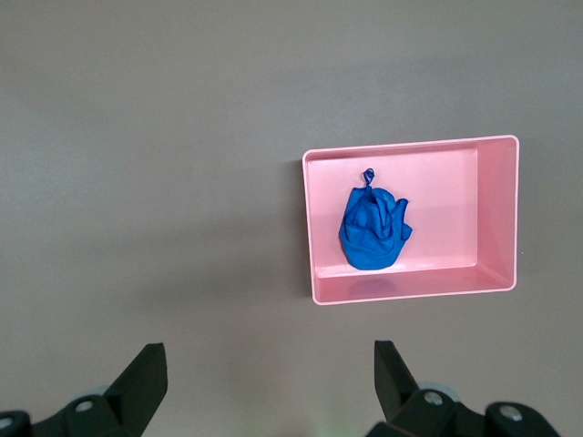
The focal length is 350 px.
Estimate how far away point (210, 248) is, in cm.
63.9
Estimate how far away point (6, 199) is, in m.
0.626
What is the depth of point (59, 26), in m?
0.578
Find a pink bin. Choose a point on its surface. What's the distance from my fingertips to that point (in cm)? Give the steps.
Where the fingertips would meet: pixel (270, 348), depth ≈ 16.4 cm
Pink bin: pixel (458, 184), depth ≈ 61.8 cm
Ahead = object depth - fingertip depth = 61.8 - 16.4 = 45.4 cm
Right of the fingertips ≈ 30.1 cm
Down from the fingertips ≈ -12.2 cm
Total distance = sqrt(ahead^2 + right^2 + down^2) = sqrt(45.4^2 + 30.1^2 + (-12.2)^2) = 55.8 cm
